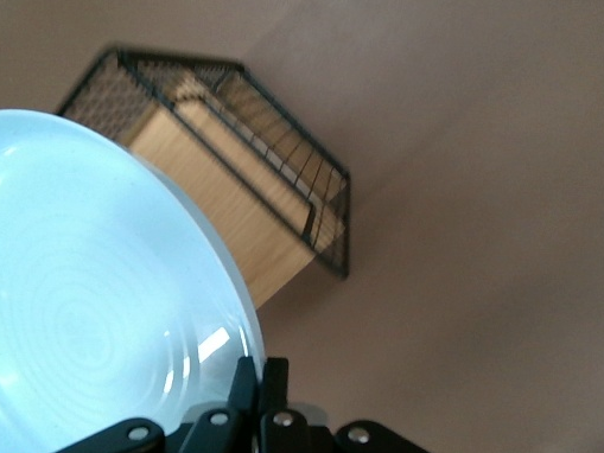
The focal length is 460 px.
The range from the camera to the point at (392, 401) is 546mm.
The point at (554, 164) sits 439mm from the camera.
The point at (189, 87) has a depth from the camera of 272mm.
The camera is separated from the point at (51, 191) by 179mm.
